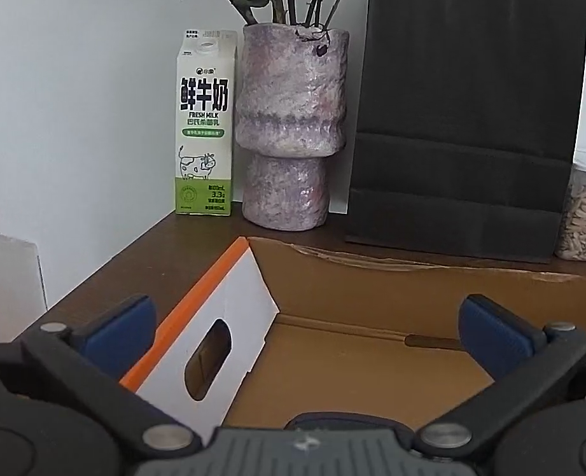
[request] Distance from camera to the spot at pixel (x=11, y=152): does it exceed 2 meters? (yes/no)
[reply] no
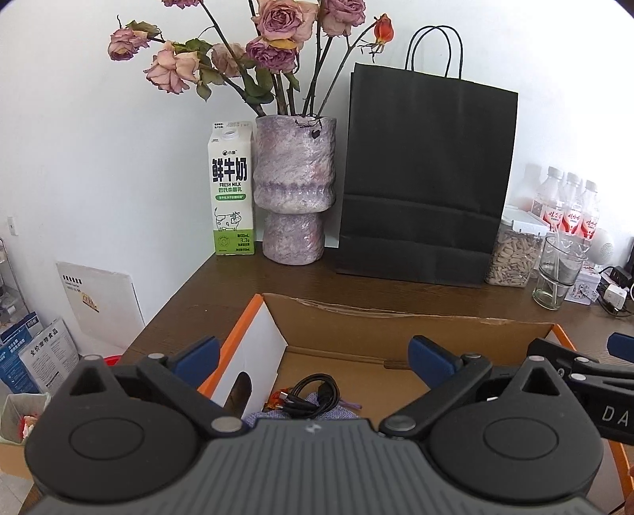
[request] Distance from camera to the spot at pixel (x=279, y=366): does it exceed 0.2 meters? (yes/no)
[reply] yes
